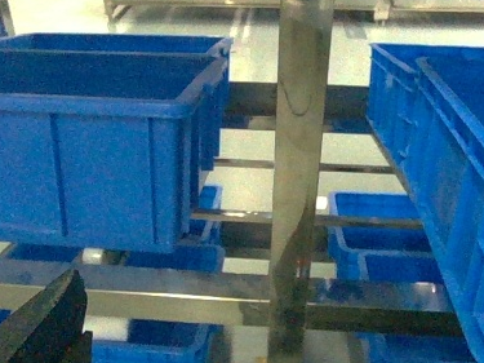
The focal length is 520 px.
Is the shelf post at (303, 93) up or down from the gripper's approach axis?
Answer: down
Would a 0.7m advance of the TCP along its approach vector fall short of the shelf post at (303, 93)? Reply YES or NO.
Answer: NO.
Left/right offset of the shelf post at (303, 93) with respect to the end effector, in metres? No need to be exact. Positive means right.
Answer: 0.03
